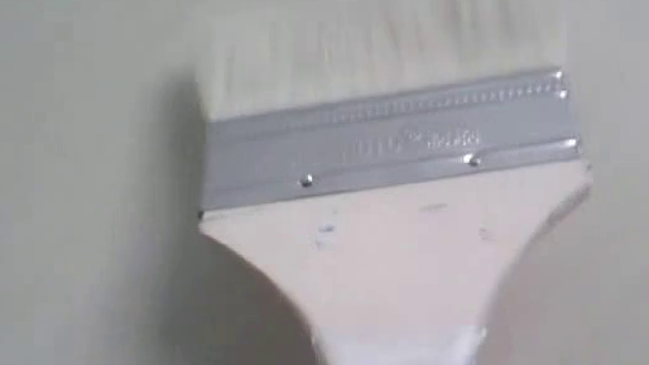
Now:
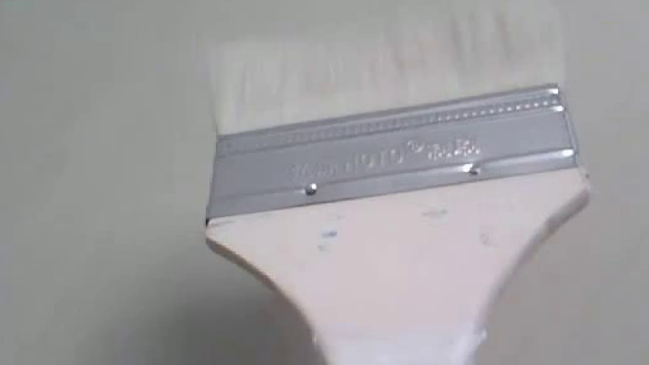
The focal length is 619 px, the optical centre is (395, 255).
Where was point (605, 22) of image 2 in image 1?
out of view
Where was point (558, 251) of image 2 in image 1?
[573, 335]
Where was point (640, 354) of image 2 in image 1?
out of view
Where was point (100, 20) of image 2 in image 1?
out of view
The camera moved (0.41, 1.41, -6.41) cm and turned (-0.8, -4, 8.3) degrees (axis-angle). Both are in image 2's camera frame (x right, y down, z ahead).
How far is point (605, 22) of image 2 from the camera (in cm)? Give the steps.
Match in image 1: out of view, so can't triangulate
Depth ~ 25.2 cm
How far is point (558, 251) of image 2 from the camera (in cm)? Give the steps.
Match in image 1: (573, 335)
Lens distortion: small
Corrected for the turn = (573, 335) rotated by (0.8, 4, -8.3) degrees = (630, 298)
Parallax in x = 630 - 558 = 72 px
Pixels from centre = 630 - 395 = 235 px
Depth = (focal length * move right - pixels from centre * move ahead) / parallax = (619 * 0.41 - 235 * (-6.41)) / 72 = (253.79 - (-1506.35)) / 72 = 1760.14 / 72 = 24.4 cm
